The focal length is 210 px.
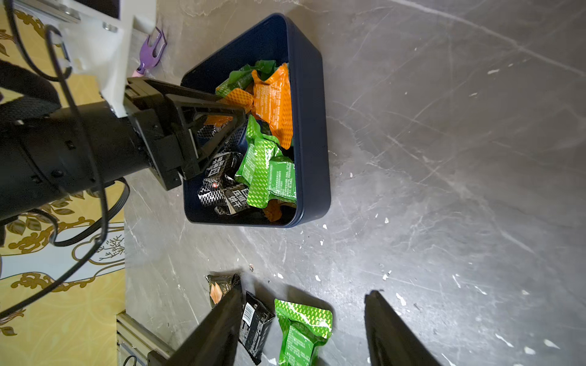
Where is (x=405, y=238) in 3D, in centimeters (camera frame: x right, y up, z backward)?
(9.6, -4.6, -18.3)

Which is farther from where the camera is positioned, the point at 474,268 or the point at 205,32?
the point at 205,32

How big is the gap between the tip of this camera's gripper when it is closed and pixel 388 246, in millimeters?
128

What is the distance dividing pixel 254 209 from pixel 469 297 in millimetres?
217

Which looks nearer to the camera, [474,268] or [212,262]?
[474,268]

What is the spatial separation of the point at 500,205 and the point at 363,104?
5.20 inches

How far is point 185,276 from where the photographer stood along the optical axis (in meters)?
0.378

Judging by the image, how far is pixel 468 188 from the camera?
16.0 cm

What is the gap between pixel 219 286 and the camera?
0.300 metres

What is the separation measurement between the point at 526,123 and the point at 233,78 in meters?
0.273

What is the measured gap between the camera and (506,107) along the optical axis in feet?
0.488

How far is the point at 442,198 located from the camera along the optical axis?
169mm

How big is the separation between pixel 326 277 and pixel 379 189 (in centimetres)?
10.7

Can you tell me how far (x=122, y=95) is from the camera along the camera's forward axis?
0.499 ft

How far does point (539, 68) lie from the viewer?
5.51 inches

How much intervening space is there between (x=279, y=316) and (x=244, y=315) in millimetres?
56

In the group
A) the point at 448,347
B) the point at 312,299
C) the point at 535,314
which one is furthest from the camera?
the point at 312,299

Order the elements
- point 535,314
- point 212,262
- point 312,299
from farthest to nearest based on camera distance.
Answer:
point 212,262 > point 312,299 > point 535,314

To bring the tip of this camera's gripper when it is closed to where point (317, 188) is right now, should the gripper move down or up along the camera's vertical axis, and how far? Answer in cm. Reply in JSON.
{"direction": "up", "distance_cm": 4.7}

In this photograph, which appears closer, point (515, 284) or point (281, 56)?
point (515, 284)

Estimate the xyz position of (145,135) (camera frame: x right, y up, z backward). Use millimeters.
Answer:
(-113, 34, -152)

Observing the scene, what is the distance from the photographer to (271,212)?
232 millimetres

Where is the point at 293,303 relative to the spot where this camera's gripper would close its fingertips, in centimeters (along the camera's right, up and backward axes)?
(-0.5, -7.5, -13.6)

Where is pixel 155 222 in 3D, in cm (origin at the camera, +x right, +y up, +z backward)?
(-30.9, -7.8, -44.5)

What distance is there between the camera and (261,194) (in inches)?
8.61

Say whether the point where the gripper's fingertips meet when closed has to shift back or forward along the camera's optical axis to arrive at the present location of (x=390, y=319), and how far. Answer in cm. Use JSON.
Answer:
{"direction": "back", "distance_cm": 2.1}

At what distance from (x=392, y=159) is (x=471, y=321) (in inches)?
5.24
